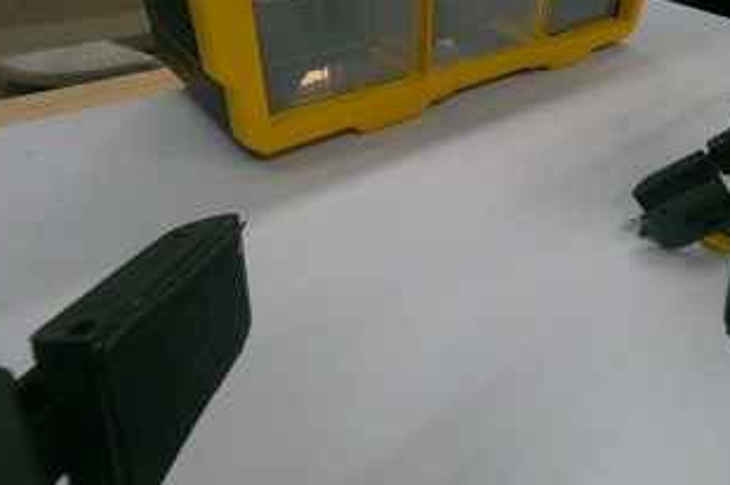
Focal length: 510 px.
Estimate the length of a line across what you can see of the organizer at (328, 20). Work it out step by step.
Physical size ≈ 39.2 cm
Opposite edges: (154, 36), (622, 36)
Size in pixels = 622 − 154 = 468 px
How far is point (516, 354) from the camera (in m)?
0.202
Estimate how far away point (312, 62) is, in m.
0.299
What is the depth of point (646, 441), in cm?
17.6
